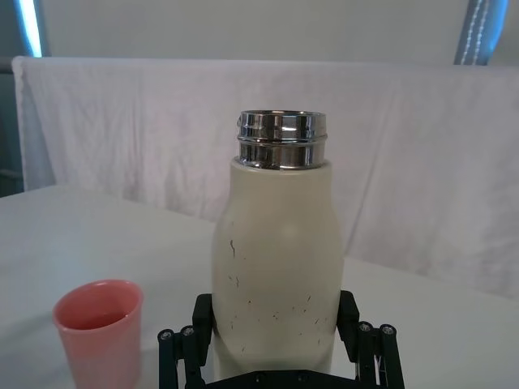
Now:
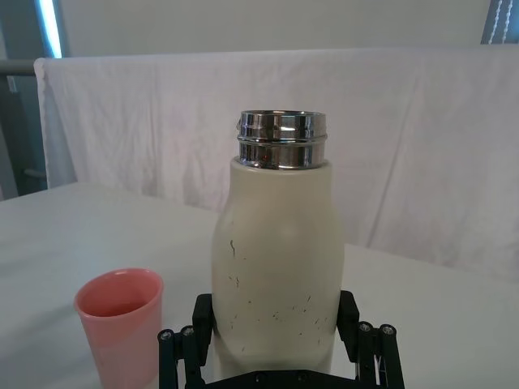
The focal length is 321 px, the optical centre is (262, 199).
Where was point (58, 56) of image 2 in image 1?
[38, 55]
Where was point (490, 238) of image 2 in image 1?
[461, 248]
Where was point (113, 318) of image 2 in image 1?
[91, 332]
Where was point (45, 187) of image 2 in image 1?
[22, 189]
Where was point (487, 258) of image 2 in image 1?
[458, 266]
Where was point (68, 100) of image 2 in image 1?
[48, 101]
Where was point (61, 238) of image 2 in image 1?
[38, 244]
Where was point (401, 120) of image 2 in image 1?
[380, 133]
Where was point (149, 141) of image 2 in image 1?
[131, 145]
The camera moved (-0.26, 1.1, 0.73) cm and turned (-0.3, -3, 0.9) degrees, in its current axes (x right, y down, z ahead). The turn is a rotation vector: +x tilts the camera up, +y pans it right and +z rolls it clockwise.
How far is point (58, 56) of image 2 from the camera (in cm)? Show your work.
In image 1: (38, 55)
Lens distortion: small
Corrected for the turn = (38, 55) rotated by (0.3, 3, -0.9) degrees = (60, 61)
Shift in y = 61 - 56 = 5 px, too small to triangulate
Estimated depth ≈ 128.5 cm
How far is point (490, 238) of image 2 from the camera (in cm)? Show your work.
In image 1: (461, 248)
Lens distortion: small
Corrected for the turn = (461, 248) rotated by (0.3, 3, -0.9) degrees = (486, 245)
Shift in y = 245 - 238 = 7 px, too small to triangulate
Estimated depth ≈ 48.6 cm
